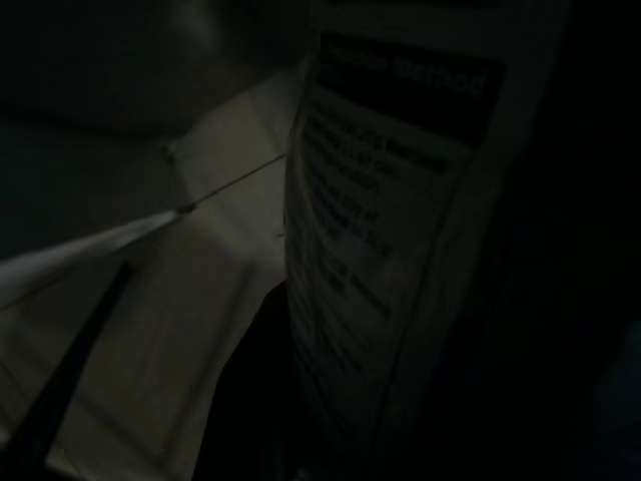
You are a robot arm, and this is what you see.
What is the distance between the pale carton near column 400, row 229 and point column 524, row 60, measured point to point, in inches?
1.1 in
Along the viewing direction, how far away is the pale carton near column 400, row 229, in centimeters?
6.5 cm
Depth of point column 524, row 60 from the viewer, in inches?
2.0 in
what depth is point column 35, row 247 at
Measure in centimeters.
29.4 cm
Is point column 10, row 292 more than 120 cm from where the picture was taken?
nope
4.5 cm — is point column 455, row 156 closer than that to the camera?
nope
